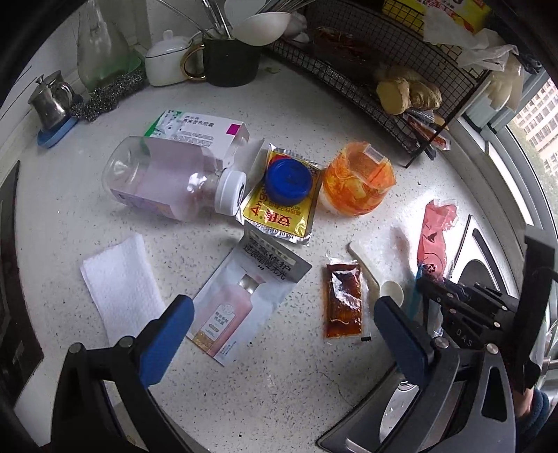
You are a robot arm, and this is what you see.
Tell me if the speckled white counter near (x=216, y=383) is beyond 10 in from the camera. (Y/N) Answer: N
Where in the image can you see a folded paper towel? Answer: (x=118, y=286)
How much distance separates the camera from the white medicine box near (x=202, y=132)? Answer: around 7.3 in
Find an orange tub. Give the pixel, then the depth in inches. Answer: (x=359, y=181), 6.4 in
distance camera point (x=417, y=266) Answer: around 7.9 in
